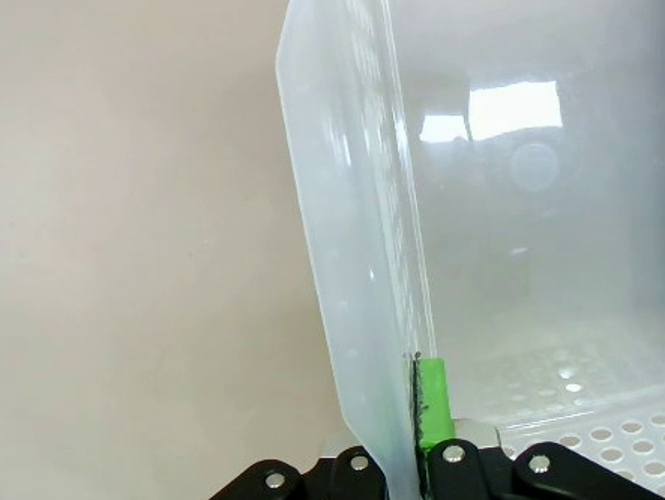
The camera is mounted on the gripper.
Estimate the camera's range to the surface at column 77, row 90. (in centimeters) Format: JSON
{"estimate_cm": 23.9}

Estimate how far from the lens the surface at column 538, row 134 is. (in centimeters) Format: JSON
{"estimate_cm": 18.2}

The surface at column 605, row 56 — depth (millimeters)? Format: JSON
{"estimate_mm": 170}

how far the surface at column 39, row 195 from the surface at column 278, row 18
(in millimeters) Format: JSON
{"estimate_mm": 161}

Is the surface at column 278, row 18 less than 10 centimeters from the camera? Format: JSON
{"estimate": false}

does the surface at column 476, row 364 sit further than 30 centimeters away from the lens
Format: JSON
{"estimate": false}

